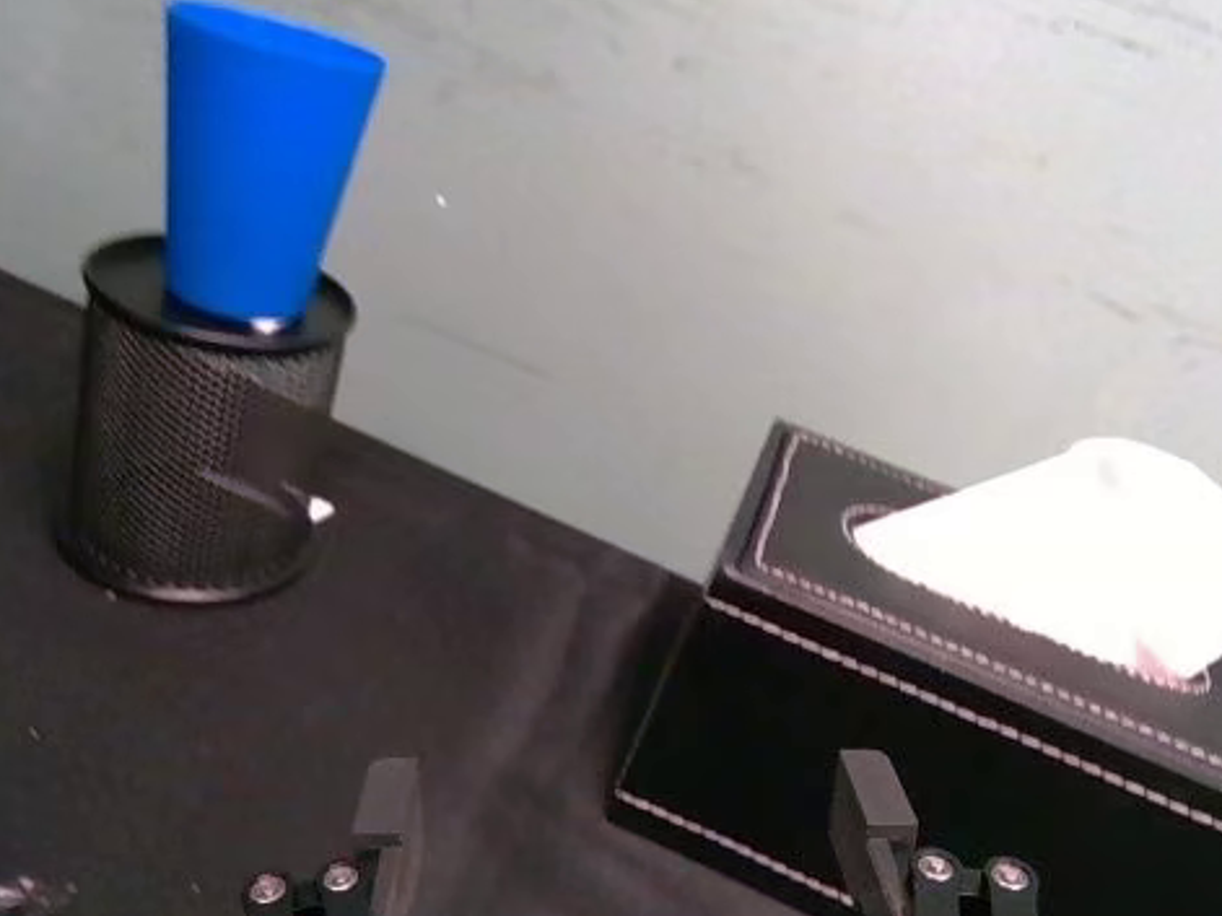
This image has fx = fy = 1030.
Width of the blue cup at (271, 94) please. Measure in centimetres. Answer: 5.0 centimetres
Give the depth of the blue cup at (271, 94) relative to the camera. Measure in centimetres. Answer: 27.3 centimetres
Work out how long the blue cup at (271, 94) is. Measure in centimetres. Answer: 9.3 centimetres
